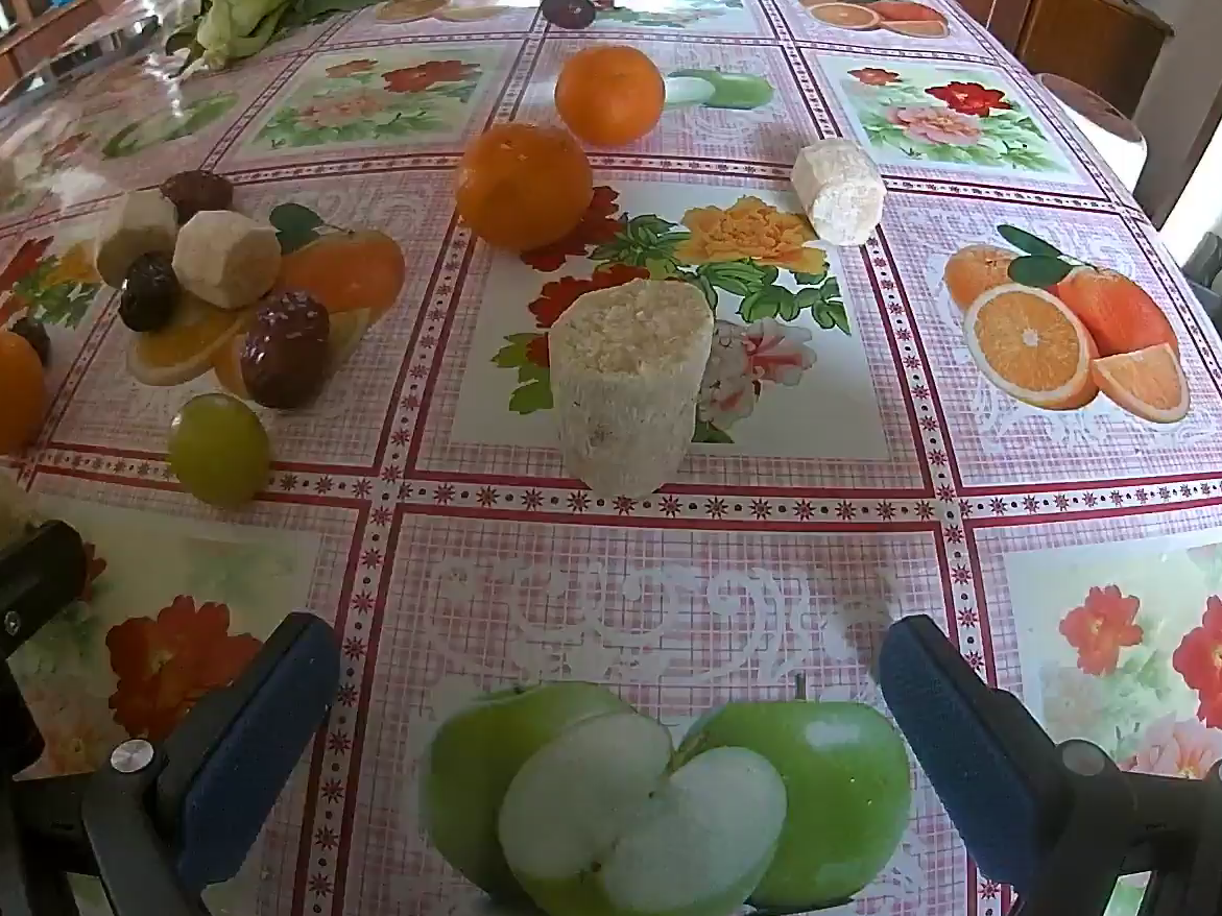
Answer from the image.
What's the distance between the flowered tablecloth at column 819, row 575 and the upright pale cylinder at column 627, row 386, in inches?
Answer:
I get 2.1 inches.
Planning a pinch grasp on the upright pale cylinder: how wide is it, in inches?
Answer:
1.0 inches, roughly.
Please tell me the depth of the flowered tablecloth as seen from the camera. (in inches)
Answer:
Looks like 4.7 inches.
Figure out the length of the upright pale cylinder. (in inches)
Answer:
It's 1.7 inches long.
